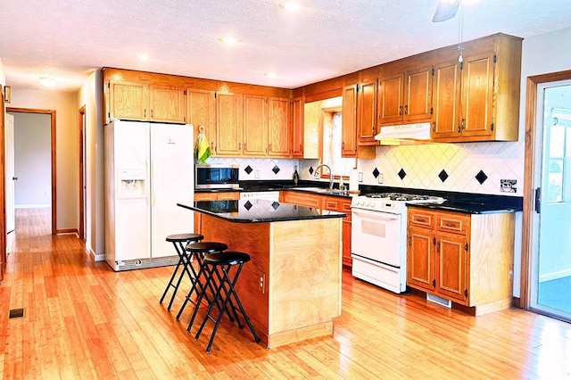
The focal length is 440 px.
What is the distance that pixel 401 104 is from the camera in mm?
4684

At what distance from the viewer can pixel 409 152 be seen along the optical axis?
503 centimetres

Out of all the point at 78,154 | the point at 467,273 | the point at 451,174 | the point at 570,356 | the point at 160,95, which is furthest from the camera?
the point at 78,154

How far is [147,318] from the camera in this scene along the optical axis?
3.54 m

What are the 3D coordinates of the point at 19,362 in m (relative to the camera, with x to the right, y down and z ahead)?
(-1.65, 1.07, 2.72)

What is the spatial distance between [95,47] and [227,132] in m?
2.19

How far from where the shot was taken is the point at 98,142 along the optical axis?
5.60 meters

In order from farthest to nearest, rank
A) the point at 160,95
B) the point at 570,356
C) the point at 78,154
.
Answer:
1. the point at 78,154
2. the point at 160,95
3. the point at 570,356

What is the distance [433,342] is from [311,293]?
0.92 metres

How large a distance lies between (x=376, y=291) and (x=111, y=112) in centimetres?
370

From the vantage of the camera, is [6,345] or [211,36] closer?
[6,345]

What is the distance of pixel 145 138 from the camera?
204 inches

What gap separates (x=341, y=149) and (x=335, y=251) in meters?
2.80

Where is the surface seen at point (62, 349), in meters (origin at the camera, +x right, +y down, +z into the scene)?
(-1.49, 1.06, 2.94)

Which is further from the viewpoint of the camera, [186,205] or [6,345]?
[186,205]

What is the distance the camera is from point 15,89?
687 centimetres

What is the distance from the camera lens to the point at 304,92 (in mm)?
6414

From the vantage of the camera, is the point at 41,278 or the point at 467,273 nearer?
the point at 467,273

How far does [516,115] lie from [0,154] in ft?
16.8

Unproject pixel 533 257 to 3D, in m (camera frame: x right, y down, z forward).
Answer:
(2.17, 0.59, 3.85)

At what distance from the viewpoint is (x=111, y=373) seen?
2602 millimetres

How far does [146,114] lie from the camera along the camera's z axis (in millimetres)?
5492

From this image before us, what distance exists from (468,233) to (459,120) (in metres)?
1.10
